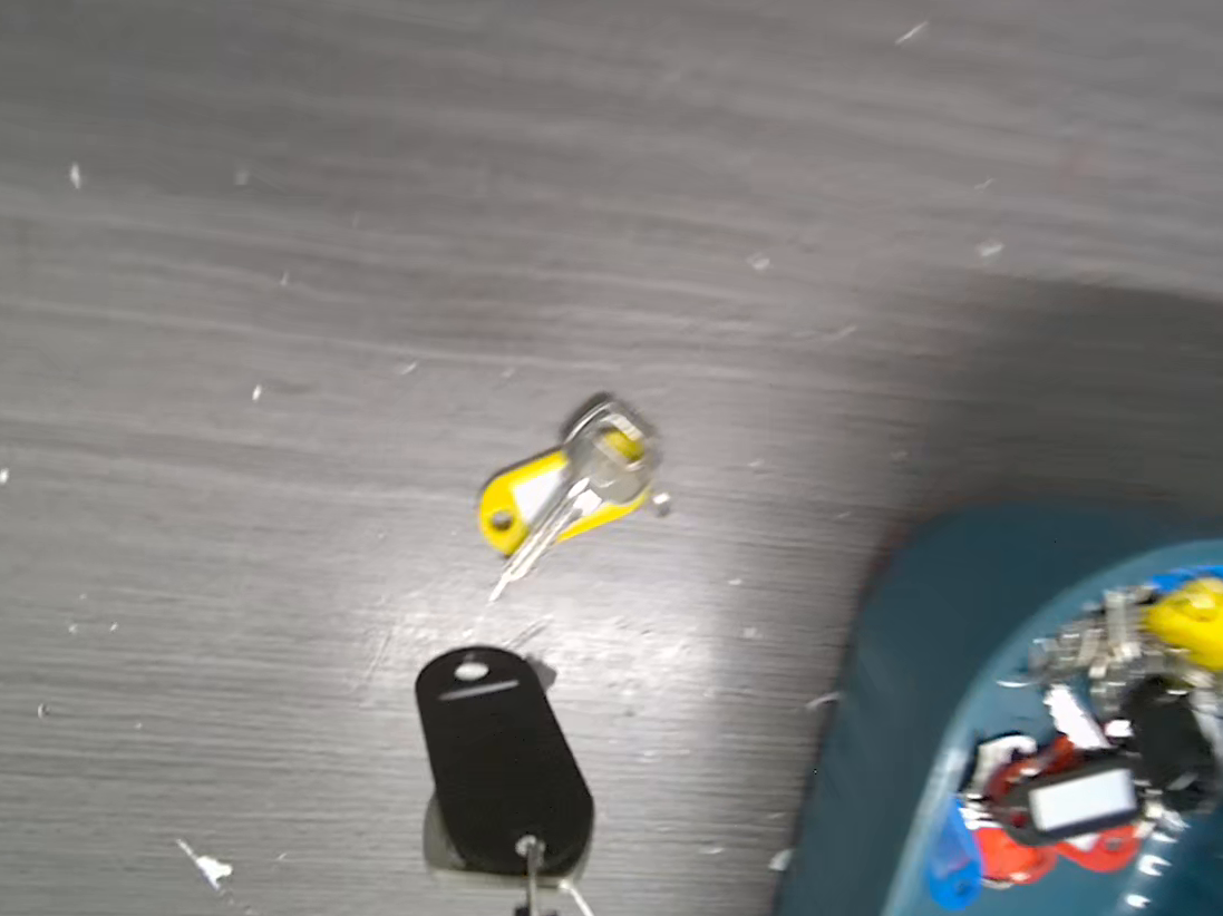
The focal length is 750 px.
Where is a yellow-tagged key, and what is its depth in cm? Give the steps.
Pixel: (573, 487)
Endpoints: (484, 537), (652, 431)
Size in the image = sqrt((652 - 484)^2 + (537 - 431)^2) = 199 px
Real size: about 5.2 cm
Distance = focal length * real size / size in the image = 750 * 5.2 / 199 = 19.6 cm
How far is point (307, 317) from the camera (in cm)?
18.4
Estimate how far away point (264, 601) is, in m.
0.209
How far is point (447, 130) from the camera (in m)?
0.172
